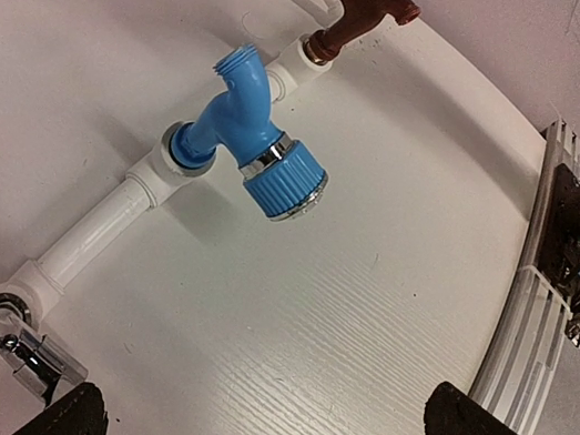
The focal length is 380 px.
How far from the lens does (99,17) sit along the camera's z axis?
0.31 m

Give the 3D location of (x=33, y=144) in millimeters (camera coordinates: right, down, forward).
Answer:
(-203, -58, 249)

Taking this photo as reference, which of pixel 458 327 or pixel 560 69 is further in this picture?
pixel 560 69

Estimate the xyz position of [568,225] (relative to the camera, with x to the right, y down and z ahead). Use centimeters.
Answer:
(34.9, 1.1, 38.6)

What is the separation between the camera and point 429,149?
38.1 cm

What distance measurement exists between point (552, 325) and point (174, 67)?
47.9cm

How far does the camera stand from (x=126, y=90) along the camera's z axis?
0.29 meters

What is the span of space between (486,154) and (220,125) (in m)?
0.36

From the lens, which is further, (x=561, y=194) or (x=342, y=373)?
(x=561, y=194)

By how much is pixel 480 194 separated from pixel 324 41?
0.792ft

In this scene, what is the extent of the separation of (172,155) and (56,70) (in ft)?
0.58

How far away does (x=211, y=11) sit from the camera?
0.36m

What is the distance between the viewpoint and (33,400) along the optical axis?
0.19 m

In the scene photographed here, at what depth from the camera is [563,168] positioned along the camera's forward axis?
0.45m

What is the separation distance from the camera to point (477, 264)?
13.67 inches

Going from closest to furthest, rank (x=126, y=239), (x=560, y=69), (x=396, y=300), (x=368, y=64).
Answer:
(x=126, y=239) < (x=396, y=300) < (x=368, y=64) < (x=560, y=69)

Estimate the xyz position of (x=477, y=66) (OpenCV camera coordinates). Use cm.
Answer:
(29.2, -23.2, 50.5)

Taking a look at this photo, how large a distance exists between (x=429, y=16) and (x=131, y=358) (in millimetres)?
580

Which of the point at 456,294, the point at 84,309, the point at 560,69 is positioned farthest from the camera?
the point at 560,69

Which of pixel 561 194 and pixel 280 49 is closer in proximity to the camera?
pixel 280 49

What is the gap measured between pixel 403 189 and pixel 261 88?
0.22 metres

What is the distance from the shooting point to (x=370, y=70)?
1.307ft

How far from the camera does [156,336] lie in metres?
0.23
